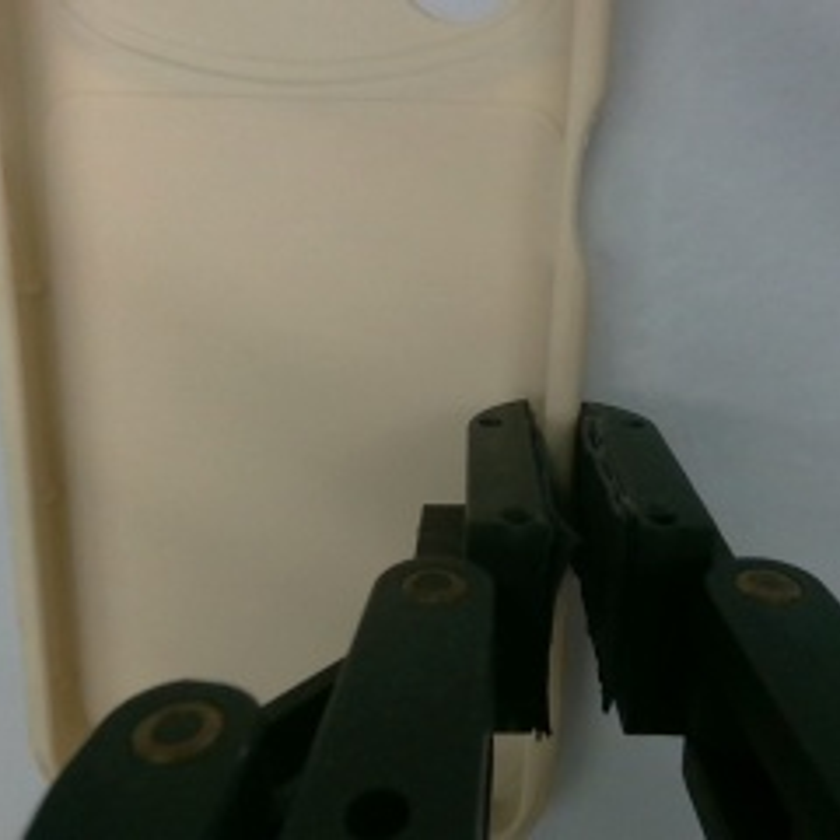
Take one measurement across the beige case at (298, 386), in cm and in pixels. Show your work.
True size ≈ 8.0 cm
Opposite edges: (5, 386), (575, 386)
Apparent size = 575 - 5 = 570 px
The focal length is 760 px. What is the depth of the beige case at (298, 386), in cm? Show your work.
Distance = focal length × true size / apparent size = 760 × 8.0 / 570 = 10.7 cm
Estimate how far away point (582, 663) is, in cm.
10.3
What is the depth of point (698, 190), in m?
0.102
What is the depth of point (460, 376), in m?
0.101
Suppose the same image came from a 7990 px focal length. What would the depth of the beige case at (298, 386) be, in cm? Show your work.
Distance = focal length × true size / apparent size = 7990 × 8.0 / 570 = 112.1 cm
